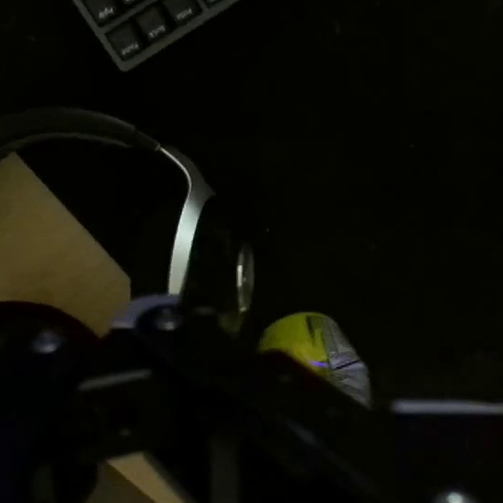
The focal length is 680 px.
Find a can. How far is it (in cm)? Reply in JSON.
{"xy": [305, 339], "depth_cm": 47.3}
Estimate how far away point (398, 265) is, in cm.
50.6
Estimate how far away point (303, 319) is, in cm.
49.2
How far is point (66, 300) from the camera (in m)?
0.48
